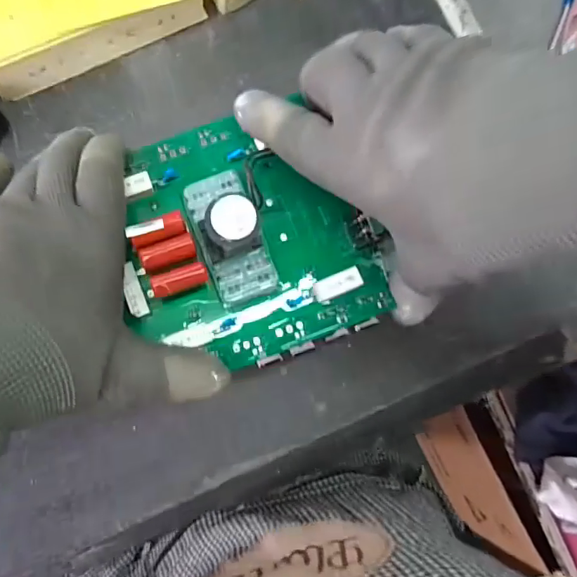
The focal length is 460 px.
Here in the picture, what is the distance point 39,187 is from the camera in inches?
8.00

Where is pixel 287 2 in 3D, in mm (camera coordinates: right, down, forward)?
(-6, -227, 390)

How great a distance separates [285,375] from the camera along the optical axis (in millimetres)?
334

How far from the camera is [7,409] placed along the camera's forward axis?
15.1 cm

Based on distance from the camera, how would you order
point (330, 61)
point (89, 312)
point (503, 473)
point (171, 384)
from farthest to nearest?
point (503, 473), point (330, 61), point (171, 384), point (89, 312)

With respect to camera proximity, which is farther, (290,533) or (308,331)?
(290,533)

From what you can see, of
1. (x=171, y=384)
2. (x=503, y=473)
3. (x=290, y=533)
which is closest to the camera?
(x=171, y=384)

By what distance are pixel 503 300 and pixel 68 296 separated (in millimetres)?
299

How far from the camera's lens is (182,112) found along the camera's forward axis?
35.8 cm

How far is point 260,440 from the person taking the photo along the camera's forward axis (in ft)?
1.069

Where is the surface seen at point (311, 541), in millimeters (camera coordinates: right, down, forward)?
(11, 154, 278)

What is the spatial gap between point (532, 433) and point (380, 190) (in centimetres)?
76.6

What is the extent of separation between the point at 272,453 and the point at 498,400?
0.628 meters

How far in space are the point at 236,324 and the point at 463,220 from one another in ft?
0.352

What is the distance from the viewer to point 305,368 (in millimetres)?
336

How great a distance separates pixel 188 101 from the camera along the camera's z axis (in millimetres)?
361

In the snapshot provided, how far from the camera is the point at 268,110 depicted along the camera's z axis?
22.7 centimetres

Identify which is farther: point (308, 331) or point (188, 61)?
point (188, 61)

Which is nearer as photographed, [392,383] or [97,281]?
[97,281]

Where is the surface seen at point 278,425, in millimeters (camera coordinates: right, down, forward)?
(-10, 98, 329)

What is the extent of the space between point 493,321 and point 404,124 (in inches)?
8.47

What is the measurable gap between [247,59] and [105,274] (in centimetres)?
25.8

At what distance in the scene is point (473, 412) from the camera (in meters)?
0.890
